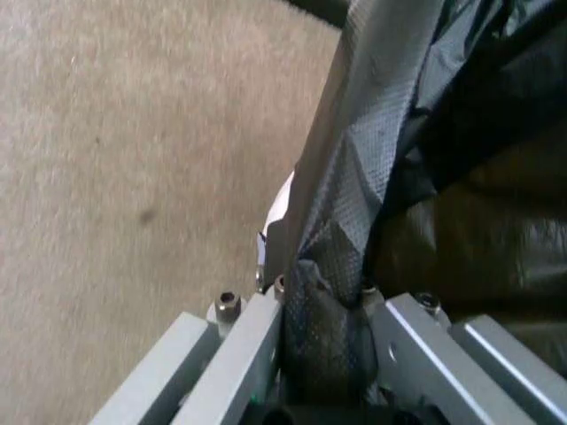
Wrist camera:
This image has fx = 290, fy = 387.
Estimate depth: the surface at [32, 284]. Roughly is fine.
Its depth is about 31 centimetres.
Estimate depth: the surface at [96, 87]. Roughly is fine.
Its depth is about 36 centimetres.
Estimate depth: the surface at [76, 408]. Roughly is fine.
Its depth is about 31 centimetres.
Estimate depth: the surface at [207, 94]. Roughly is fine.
Its depth is about 41 centimetres.
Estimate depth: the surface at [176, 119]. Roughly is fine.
Its depth is about 39 centimetres.
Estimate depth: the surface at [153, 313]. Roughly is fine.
Its depth is about 35 centimetres.
